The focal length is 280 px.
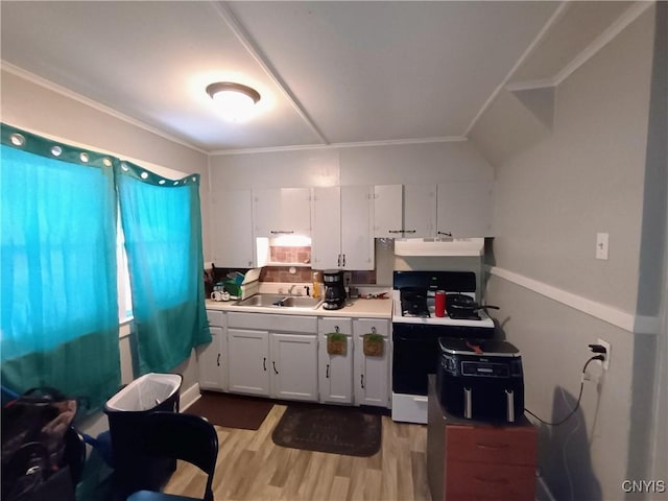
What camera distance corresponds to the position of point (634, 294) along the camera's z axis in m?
1.07

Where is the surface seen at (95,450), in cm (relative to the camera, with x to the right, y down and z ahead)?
(-145, 122, 171)

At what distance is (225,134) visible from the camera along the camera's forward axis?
2520 millimetres

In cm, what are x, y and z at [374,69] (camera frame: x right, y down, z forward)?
(22, -97, 150)

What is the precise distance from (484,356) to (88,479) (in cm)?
242

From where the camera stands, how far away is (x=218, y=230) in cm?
307

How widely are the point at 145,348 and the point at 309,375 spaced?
1.37 meters

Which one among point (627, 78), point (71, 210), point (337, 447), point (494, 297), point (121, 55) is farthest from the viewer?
point (494, 297)

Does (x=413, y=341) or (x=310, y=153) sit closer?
(x=413, y=341)

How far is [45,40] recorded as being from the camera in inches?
50.0

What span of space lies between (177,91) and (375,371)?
257 cm

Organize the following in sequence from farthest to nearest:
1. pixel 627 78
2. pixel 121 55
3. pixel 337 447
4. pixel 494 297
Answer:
pixel 494 297 > pixel 337 447 > pixel 121 55 > pixel 627 78

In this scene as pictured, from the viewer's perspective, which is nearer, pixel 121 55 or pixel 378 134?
pixel 121 55

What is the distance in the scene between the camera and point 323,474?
6.22 ft

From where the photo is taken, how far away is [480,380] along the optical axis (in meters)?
1.44

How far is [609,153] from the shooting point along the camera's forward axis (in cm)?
120

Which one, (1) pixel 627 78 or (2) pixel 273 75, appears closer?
(1) pixel 627 78

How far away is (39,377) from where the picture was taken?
1.47m

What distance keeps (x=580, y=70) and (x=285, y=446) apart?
2955 mm

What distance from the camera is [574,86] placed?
1415mm

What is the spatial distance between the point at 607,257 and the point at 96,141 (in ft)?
9.66

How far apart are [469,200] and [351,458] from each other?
2.34 metres

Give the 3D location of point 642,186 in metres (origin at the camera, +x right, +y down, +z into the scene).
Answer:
(1.14, -0.24, 1.04)
